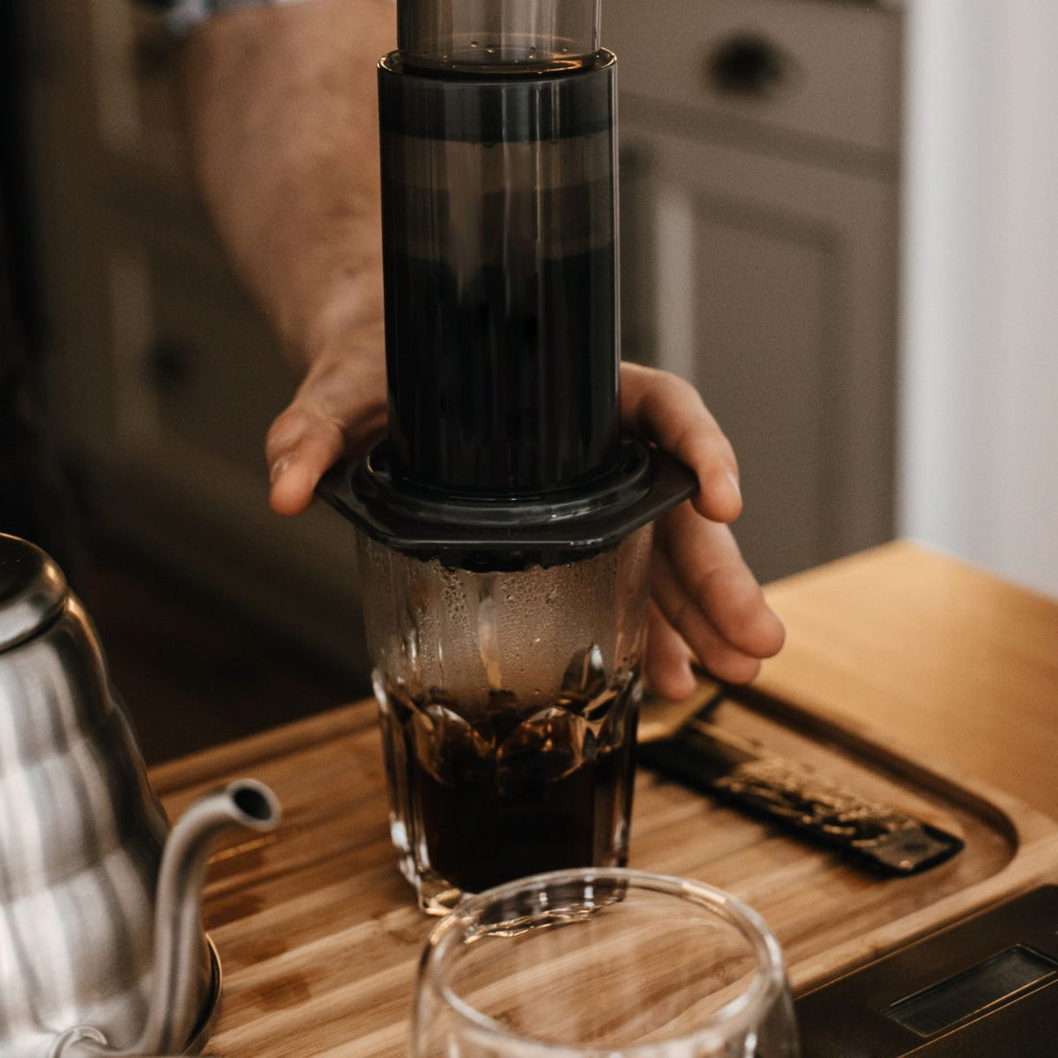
<question>Depth estimate for the translucent brewing chamber at [499, 274], please.
[A] 45 centimeters
[B] 31 centimeters
[C] 97 centimeters
[D] 66 centimeters</question>
<answer>[D] 66 centimeters</answer>
<question>Say the depth of the faceted glass tumbler at [507, 713].
[A] 283 centimeters
[B] 70 centimeters
[C] 141 centimeters
[D] 568 centimeters</question>
<answer>[B] 70 centimeters</answer>
<question>Estimate depth: the point at [440, 793].
[A] 72 centimeters
[B] 699 centimeters
[C] 327 centimeters
[D] 153 centimeters</question>
<answer>[A] 72 centimeters</answer>
<question>Depth comparison between the point at [321, 812] and the point at [402, 233]: which is farther?
[A] the point at [321, 812]
[B] the point at [402, 233]</question>
<answer>[A] the point at [321, 812]</answer>
<question>Estimate, in the real 3D scene, the distance from the faceted glass tumbler at [507, 713] to the translucent brewing chamber at [499, 274].
[A] 9 centimeters
[B] 13 centimeters
[C] 18 centimeters
[D] 26 centimeters</question>
<answer>[B] 13 centimeters</answer>
<question>What's the distance from my viewpoint to the point at [476, 732]?
[A] 46 centimeters
[B] 70 centimeters</question>
<answer>[B] 70 centimeters</answer>
